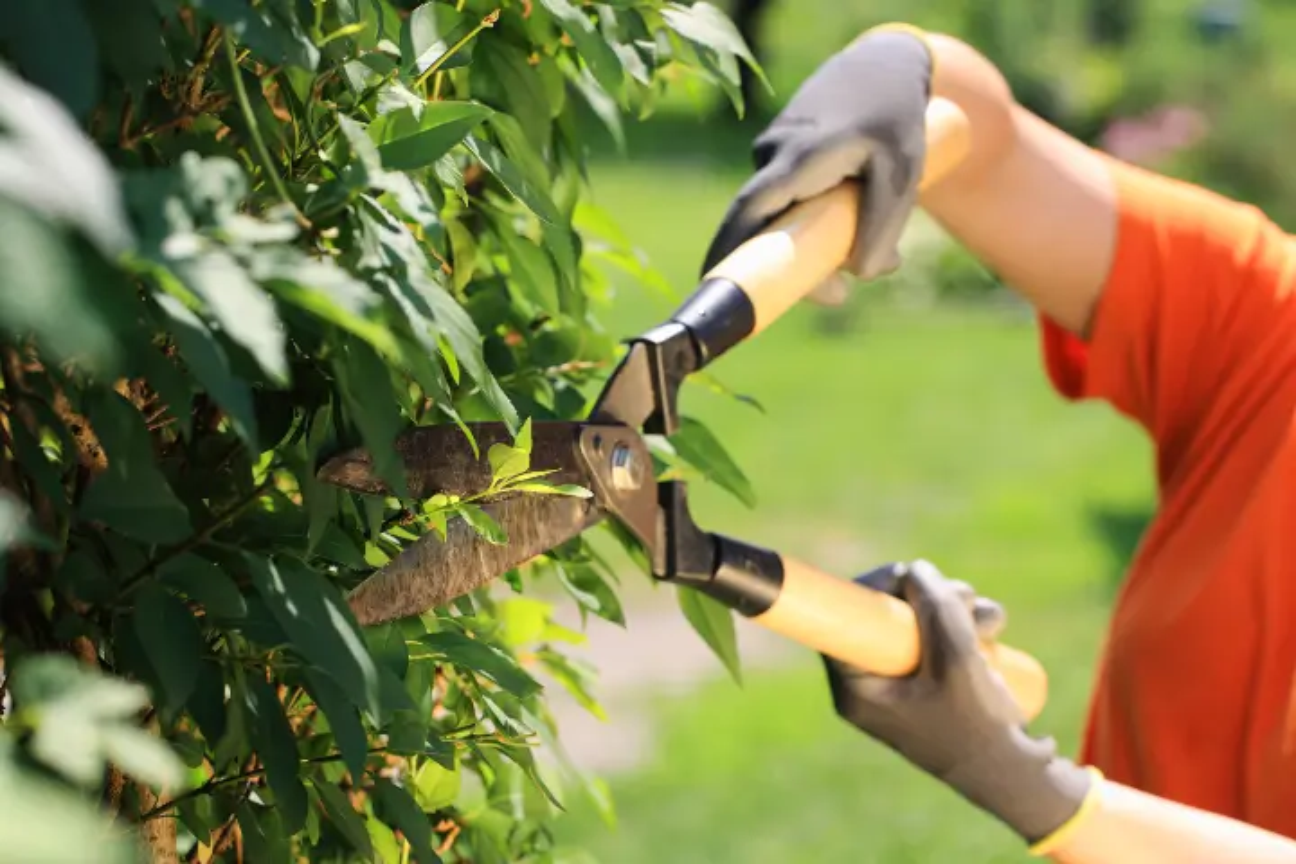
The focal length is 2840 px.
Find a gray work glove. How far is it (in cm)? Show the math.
Location: (958, 710)
Edge pixels: (861, 576), (1052, 832)
Size in pixels = √((1052 - 861)² + (832 - 576)²) = 319 px
Physical size ≈ 20.7 cm
Depth = focal length · physical size / size in pixels = 2840 · 20.7 / 319 = 184.3 cm
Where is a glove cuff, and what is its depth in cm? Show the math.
Location: (1028, 787)
Edge pixels: (960, 765), (1091, 809)
Size in pixels = √((1091 - 960)² + (809 - 765)²) = 138 px
Physical size ≈ 9.0 cm
Depth = focal length · physical size / size in pixels = 2840 · 9.0 / 138 = 185.2 cm
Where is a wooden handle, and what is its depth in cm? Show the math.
Location: (879, 632)
Edge pixels: (778, 596), (1044, 690)
Size in pixels = √((1044 - 778)² + (690 - 596)²) = 282 px
Physical size ≈ 17.9 cm
Depth = focal length · physical size / size in pixels = 2840 · 17.9 / 282 = 180.3 cm
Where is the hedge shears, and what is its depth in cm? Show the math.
Location: (630, 467)
Edge pixels: (350, 596), (965, 153)
Size in pixels = √((965 - 350)² + (596 - 153)²) = 758 px
Physical size ≈ 44.9 cm
Depth = focal length · physical size / size in pixels = 2840 · 44.9 / 758 = 168.2 cm
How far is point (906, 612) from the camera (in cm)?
185.2
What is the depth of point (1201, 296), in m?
2.020
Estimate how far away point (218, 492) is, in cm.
139.2
